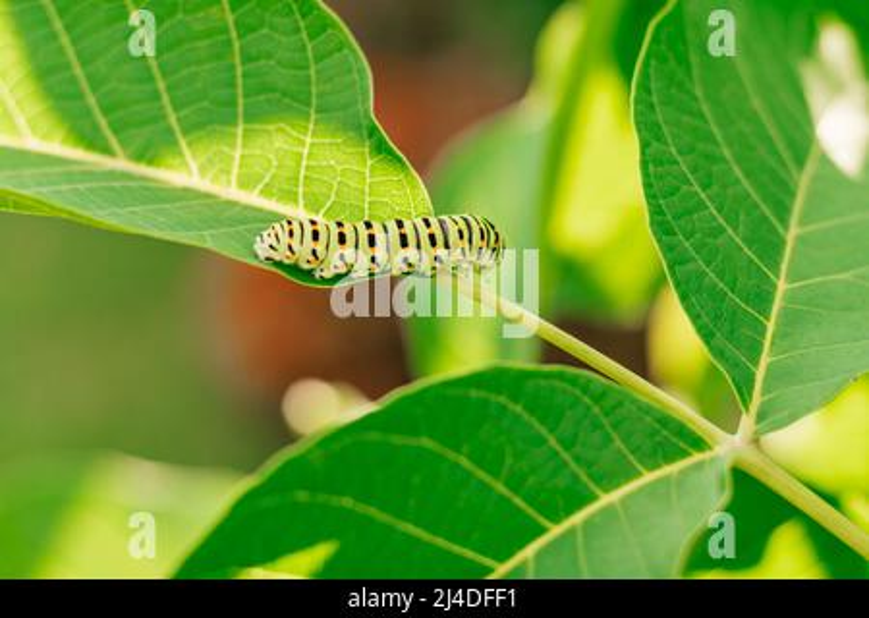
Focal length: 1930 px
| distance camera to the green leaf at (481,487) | 29.9 centimetres |
